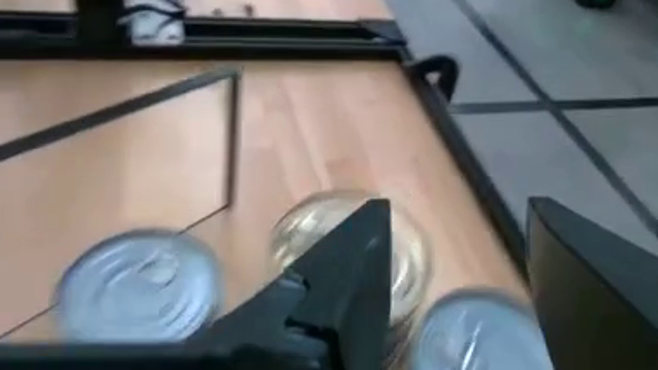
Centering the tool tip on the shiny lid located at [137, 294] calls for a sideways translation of 16.2 centimeters left.
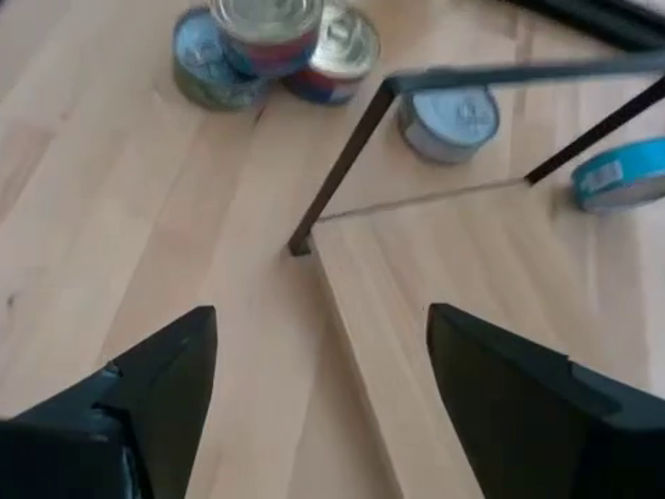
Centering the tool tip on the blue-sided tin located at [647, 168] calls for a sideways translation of 29.1 centimeters right.
